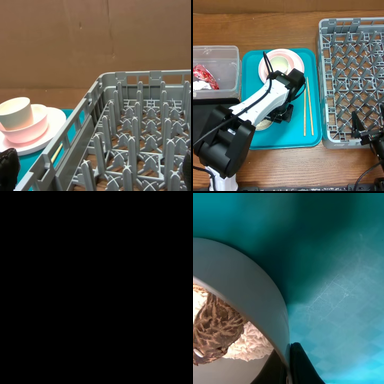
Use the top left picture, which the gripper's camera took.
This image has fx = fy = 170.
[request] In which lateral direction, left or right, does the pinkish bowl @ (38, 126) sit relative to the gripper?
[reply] left
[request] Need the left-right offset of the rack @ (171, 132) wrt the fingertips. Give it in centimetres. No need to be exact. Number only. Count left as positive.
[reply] -15
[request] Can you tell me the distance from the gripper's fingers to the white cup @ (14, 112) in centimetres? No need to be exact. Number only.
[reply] 32
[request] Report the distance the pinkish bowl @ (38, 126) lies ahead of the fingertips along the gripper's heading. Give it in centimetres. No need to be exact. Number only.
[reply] 25
